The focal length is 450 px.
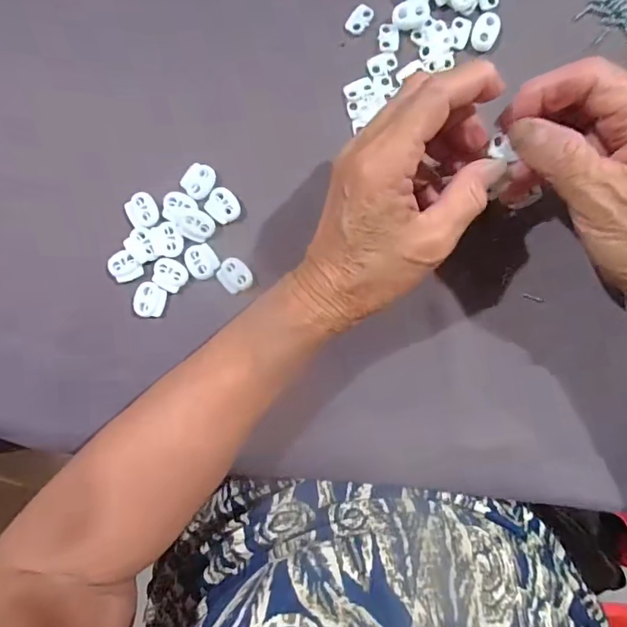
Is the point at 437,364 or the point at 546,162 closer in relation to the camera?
the point at 546,162

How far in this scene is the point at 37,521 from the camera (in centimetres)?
23.9

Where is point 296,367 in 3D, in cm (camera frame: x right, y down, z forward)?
(-0.9, 2.9, 24.3)

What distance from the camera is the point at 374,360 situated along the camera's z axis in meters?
0.296

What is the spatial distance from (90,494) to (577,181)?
0.292 metres

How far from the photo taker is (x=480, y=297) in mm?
282

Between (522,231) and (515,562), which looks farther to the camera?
(522,231)

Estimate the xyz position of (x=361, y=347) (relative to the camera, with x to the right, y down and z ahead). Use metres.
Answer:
(0.032, 0.022, 0.295)

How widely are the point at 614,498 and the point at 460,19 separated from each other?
1.028ft

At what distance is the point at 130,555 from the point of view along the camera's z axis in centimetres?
24.1

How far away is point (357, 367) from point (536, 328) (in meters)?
0.115

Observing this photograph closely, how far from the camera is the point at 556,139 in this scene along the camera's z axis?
0.214m

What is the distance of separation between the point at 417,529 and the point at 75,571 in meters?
0.184

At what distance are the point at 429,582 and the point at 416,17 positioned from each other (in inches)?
12.69

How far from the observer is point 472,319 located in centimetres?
28.1

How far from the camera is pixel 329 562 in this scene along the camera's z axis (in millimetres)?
234

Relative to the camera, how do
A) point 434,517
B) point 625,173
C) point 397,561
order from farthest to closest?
1. point 434,517
2. point 397,561
3. point 625,173

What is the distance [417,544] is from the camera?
0.792ft

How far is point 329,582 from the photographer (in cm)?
22.4

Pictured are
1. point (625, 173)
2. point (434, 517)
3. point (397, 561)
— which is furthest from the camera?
point (434, 517)

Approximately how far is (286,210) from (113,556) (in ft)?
0.741

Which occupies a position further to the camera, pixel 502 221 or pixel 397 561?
pixel 502 221

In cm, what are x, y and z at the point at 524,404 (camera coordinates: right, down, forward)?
(13.0, 5.6, 27.8)
